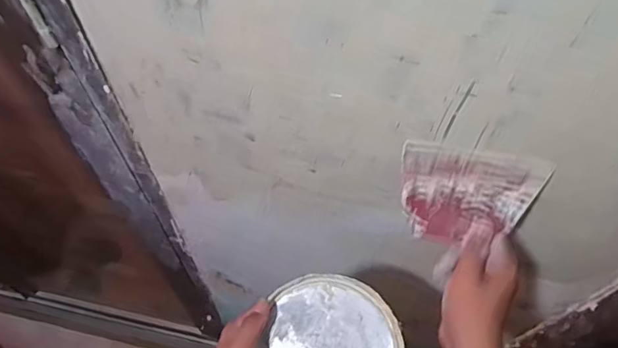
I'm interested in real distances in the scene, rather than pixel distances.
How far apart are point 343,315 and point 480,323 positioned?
0.428 feet

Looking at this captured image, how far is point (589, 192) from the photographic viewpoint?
0.480 metres

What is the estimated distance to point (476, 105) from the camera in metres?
0.409

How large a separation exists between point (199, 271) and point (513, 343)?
560mm

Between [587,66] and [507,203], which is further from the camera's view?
[507,203]

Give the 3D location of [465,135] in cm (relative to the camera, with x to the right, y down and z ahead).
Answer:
(13.3, -3.2, 44.2)

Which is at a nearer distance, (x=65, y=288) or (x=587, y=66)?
(x=587, y=66)

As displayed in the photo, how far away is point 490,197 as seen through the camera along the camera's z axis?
481 mm

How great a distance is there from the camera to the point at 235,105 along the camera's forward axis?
46.4cm

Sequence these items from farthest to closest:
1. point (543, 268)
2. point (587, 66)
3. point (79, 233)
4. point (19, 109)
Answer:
point (79, 233) → point (19, 109) → point (543, 268) → point (587, 66)

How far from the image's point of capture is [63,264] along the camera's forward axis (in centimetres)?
195.2

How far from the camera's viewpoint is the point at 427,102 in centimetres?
41.9

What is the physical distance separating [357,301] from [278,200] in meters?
0.168

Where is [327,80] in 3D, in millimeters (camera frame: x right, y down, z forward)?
(14, -77, 416)

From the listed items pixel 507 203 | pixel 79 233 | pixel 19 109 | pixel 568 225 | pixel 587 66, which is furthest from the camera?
pixel 79 233

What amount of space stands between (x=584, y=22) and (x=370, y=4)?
132 millimetres

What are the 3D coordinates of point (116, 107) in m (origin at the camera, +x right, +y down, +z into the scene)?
(-0.204, -0.070, 0.499)

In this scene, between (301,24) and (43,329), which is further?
(43,329)

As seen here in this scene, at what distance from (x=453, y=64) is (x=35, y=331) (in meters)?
1.913

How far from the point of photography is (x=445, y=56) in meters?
0.375

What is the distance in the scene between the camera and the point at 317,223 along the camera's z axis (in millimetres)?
648

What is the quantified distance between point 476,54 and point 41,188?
184.2 cm

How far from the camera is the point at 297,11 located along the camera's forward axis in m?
0.358
